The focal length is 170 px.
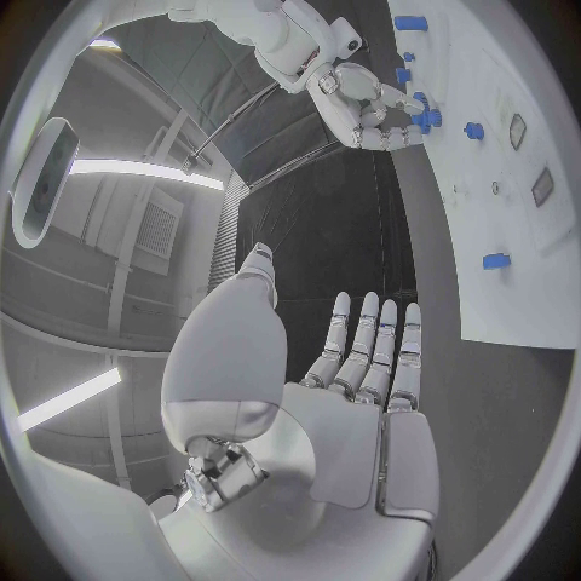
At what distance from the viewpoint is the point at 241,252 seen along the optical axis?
51.90 inches

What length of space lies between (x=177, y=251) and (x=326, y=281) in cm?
213.7

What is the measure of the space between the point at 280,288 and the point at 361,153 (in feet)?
2.79

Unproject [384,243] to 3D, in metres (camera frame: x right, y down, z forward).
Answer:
(0.448, -0.185, 0.717)

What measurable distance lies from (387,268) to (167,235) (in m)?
2.47

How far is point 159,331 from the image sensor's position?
5.926ft

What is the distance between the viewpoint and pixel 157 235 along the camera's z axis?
5.576ft

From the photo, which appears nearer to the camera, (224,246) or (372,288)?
(372,288)

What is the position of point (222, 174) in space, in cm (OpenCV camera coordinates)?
(-90.0, -119.3, 180.5)

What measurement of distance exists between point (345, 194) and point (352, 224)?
0.16 metres

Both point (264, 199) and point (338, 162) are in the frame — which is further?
point (264, 199)

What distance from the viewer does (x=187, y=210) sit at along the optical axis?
1.97 meters

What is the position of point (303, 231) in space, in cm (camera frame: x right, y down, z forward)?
(6.6, -29.5, 99.3)

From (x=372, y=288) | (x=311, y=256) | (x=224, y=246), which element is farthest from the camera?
(x=224, y=246)

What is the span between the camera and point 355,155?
83.5 cm

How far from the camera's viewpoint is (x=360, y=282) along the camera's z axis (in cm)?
77.7

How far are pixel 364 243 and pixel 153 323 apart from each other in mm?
2493

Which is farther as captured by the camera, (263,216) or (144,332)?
(144,332)

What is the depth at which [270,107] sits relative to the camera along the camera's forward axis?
2.746 ft

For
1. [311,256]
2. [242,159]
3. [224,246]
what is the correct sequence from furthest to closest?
[224,246] > [242,159] > [311,256]

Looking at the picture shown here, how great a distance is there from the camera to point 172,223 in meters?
1.84

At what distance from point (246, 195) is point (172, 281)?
4.925 feet

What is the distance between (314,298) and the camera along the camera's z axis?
0.91m
